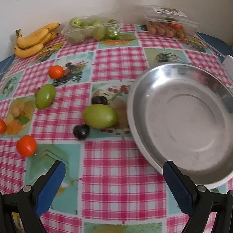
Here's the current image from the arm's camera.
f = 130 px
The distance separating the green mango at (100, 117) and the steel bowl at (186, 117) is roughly 14.9 cm.
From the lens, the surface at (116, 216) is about 13.7 cm away.
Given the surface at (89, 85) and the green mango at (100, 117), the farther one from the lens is the surface at (89, 85).
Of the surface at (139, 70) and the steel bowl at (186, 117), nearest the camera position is the steel bowl at (186, 117).
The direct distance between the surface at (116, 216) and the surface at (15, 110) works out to 29.2 cm.
